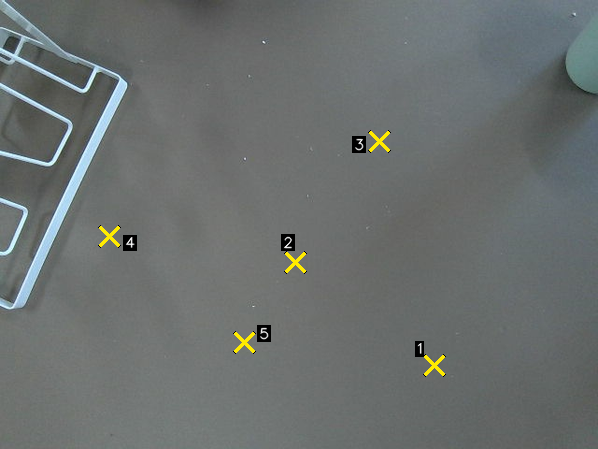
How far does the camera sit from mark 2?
383 mm
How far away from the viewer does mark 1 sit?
373 mm
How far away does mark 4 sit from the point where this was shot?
389 mm
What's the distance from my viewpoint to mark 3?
391 mm
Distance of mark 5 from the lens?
378 mm
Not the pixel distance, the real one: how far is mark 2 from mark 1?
148 mm
